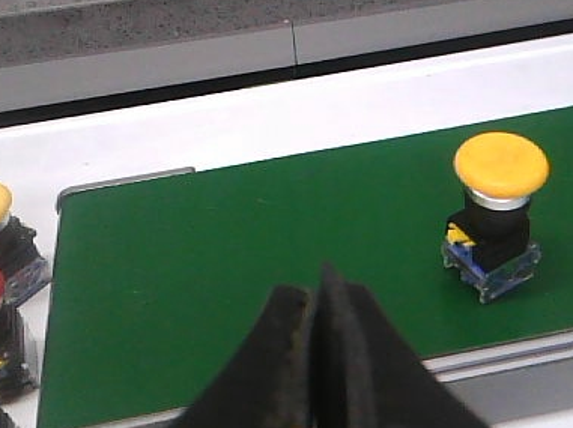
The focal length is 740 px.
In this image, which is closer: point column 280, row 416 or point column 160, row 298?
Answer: Point column 280, row 416
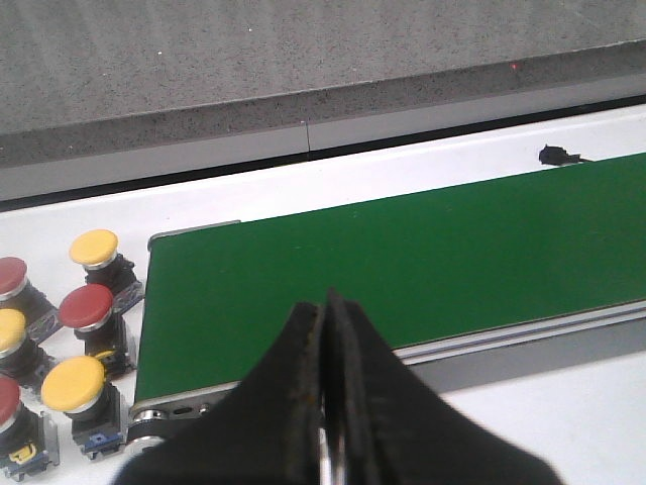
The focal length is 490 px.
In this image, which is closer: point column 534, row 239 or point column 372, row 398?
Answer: Point column 372, row 398
